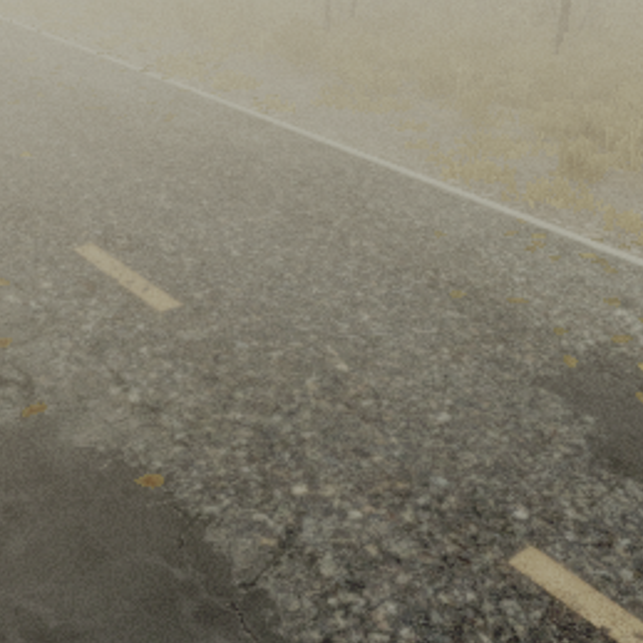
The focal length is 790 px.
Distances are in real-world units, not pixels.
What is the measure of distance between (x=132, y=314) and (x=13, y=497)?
2.00 metres

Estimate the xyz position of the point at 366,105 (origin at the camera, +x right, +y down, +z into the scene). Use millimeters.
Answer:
(760, -3054, 12102)

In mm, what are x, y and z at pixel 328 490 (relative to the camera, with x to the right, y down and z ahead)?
(59, 926, 4299)

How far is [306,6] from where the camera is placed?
1900cm

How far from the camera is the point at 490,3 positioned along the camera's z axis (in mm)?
18700

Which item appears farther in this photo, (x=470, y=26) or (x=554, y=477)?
(x=470, y=26)

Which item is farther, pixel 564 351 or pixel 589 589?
pixel 564 351

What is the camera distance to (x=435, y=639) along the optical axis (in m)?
3.34

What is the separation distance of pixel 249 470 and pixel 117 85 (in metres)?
9.39

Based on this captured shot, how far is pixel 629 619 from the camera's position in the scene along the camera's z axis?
3287 mm

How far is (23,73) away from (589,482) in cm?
1153

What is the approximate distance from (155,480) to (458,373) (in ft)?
6.61

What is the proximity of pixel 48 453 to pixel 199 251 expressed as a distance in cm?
275

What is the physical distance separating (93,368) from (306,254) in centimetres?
218

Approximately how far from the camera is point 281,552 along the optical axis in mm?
3931

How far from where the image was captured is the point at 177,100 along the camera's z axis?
1195 centimetres

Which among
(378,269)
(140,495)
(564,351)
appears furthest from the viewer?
(378,269)

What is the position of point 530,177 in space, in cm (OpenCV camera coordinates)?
(251, -168, 939)

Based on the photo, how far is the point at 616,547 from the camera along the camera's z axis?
3.69 meters

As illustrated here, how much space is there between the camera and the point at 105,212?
26.5 ft

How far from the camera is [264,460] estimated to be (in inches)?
181

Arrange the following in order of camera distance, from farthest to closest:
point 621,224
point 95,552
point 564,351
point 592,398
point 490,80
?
point 490,80
point 621,224
point 564,351
point 592,398
point 95,552
